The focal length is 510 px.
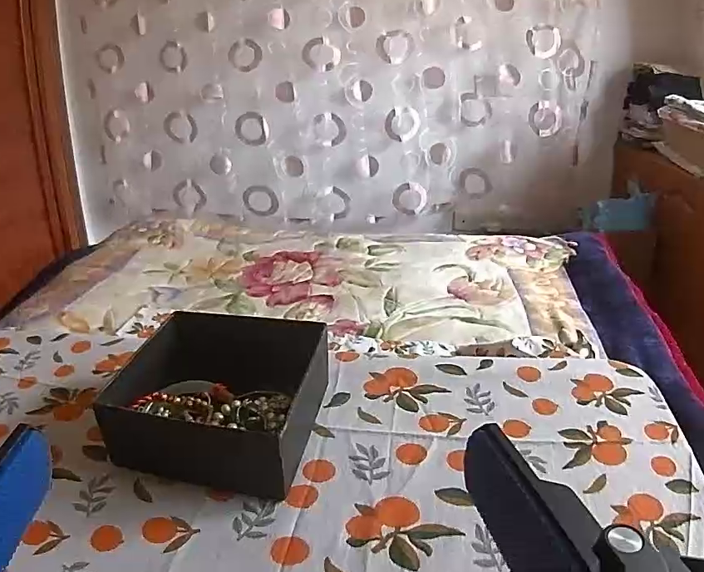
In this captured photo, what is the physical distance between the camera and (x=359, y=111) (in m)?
2.057

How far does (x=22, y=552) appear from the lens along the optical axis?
8.98 inches

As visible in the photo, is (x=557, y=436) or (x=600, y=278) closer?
(x=557, y=436)

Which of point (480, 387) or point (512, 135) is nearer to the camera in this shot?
point (480, 387)

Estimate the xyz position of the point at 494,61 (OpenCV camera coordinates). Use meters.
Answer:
(0.619, -0.913, 1.922)

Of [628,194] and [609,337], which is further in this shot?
[628,194]

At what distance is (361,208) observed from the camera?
2.228m

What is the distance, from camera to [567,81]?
6.282ft

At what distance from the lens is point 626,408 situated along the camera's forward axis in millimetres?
360

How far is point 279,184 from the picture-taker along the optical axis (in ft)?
7.222

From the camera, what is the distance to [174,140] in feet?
6.992

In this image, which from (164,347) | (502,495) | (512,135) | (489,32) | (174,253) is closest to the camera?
(502,495)

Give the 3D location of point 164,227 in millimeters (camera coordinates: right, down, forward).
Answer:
(-572, -183, 1497)

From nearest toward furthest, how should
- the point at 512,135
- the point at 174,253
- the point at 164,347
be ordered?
the point at 164,347 < the point at 174,253 < the point at 512,135

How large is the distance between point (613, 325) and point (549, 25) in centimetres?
143.2

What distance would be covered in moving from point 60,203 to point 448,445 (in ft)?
4.569

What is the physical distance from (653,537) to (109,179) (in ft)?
8.087

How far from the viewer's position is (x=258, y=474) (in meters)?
0.281

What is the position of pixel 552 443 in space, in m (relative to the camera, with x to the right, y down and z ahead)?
(0.146, 0.109, 0.333)

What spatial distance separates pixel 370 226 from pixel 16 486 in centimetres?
220.5

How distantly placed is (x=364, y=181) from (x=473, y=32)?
80.4cm

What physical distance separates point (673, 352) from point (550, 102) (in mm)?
1388

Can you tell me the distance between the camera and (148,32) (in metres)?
1.927
